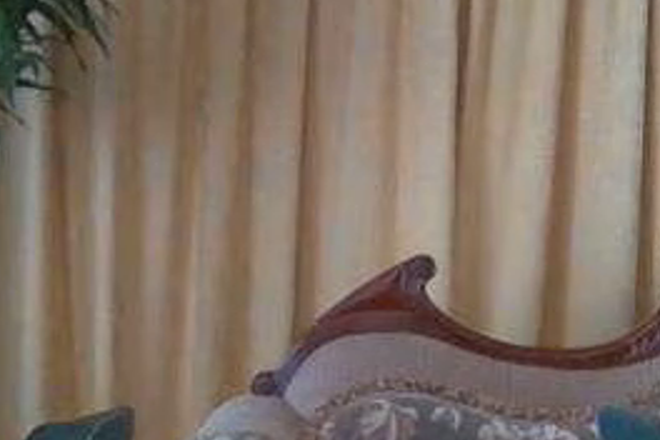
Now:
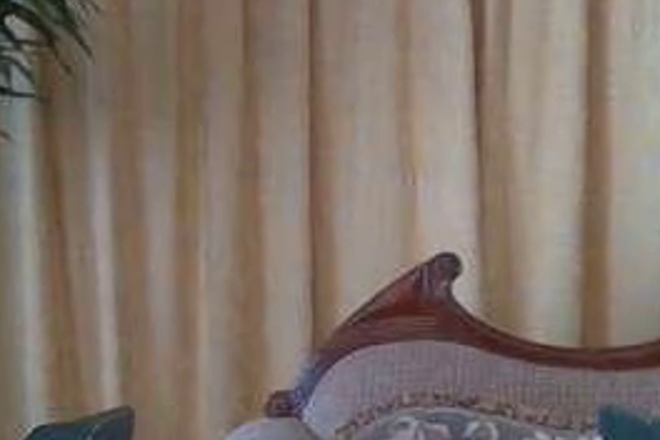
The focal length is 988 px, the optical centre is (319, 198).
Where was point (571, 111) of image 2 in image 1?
[543, 131]
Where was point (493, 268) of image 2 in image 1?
[464, 270]
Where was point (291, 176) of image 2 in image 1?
[282, 174]
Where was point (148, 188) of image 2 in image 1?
[148, 178]
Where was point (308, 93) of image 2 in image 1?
[302, 99]
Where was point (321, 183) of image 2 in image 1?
[309, 183]
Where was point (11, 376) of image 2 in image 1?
[9, 345]
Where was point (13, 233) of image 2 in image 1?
[19, 212]
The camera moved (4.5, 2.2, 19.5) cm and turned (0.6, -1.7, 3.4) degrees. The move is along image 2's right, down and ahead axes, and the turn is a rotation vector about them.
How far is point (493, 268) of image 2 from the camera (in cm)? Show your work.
In image 1: (464, 270)
Lens distortion: small
Without the rotation = (464, 270) rotated by (-0.6, 1.7, -3.4) degrees = (499, 271)
Shift in x = 499 - 493 = 6 px, too small to triangulate
Depth by eye ≈ 239.8 cm
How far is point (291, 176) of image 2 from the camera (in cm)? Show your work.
In image 1: (282, 174)
Lens distortion: small
Without the rotation = (282, 174) rotated by (-0.6, 1.7, -3.4) degrees = (310, 186)
Shift in x = 310 - 291 = 19 px
Pixels from centre = 310 - 319 = -9 px
Depth = (focal length * move right - pixels from centre * move ahead) / shift = (988 * 4.5 - (-9) * 19.5) / 19 = (4446 - (-175.5)) / 19 = 4621.5 / 19 = 243.2 cm
